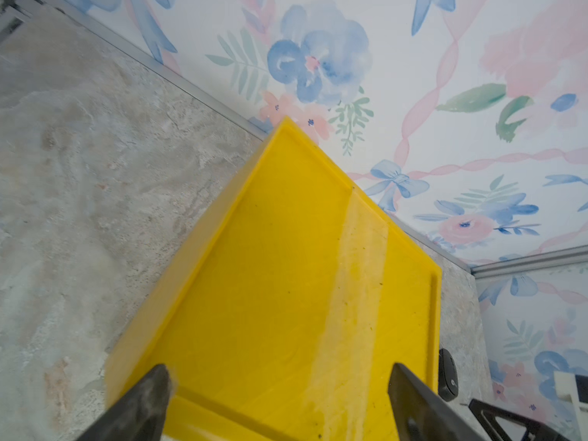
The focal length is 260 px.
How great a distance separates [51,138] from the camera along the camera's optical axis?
0.28m

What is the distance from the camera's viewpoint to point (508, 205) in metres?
0.61

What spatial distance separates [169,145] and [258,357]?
0.33 meters

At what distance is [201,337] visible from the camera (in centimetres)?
11.4

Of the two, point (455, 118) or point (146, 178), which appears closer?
point (146, 178)

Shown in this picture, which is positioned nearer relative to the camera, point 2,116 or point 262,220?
point 262,220

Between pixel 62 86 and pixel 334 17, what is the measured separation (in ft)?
1.17

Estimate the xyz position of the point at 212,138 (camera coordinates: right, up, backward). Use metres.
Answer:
(-0.132, 0.123, -0.411)

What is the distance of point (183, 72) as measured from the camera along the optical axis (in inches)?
16.74

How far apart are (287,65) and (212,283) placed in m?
0.38

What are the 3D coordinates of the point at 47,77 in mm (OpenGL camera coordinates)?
(-301, 164, -302)

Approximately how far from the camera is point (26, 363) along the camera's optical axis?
221 mm

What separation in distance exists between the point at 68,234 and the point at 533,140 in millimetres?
706

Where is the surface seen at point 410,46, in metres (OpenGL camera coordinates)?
(0.161, 0.226, -0.372)

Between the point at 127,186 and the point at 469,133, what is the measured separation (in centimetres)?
55.3

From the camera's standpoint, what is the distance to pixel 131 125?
1.120ft

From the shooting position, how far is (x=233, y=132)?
1.439 feet

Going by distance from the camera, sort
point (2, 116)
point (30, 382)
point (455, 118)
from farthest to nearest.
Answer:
point (455, 118) > point (2, 116) > point (30, 382)

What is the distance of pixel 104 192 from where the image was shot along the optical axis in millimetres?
299

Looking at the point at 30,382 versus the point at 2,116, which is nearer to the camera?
the point at 30,382

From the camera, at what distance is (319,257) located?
0.556ft

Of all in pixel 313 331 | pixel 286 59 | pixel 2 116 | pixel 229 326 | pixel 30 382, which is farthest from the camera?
pixel 286 59

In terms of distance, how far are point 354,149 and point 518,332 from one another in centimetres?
69.5
